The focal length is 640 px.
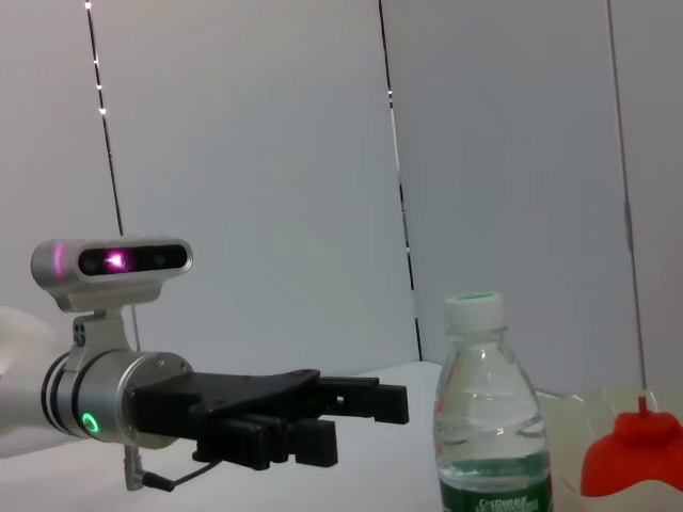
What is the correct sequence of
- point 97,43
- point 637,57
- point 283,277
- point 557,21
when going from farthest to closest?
point 283,277
point 97,43
point 557,21
point 637,57

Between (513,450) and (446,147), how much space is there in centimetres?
58.8

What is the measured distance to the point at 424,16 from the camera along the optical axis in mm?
868

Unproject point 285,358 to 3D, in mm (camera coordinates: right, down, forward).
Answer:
(-90, 145, 922)

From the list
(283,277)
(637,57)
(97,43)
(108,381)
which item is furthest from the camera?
(283,277)

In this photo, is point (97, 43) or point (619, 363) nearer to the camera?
point (619, 363)

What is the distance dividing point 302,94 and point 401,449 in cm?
51.4

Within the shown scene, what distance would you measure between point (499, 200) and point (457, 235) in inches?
4.07

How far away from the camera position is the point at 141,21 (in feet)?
2.701

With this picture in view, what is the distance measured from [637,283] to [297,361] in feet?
1.577

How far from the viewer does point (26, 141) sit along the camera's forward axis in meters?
0.775

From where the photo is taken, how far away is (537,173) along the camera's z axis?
0.726 metres

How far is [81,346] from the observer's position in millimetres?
412

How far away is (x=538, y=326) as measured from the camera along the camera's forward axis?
2.506 feet

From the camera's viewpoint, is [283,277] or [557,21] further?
[283,277]

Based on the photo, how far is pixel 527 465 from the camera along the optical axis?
0.338m

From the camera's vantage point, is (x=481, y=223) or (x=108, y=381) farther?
(x=481, y=223)

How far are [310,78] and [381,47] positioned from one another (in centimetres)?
12.6

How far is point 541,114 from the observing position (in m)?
0.707

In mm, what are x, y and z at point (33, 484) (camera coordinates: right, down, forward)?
(-321, 232, 664)

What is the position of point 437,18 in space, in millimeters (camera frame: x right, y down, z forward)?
(114, -310, 843)

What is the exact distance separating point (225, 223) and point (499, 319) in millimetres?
592

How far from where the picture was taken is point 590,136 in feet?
2.141
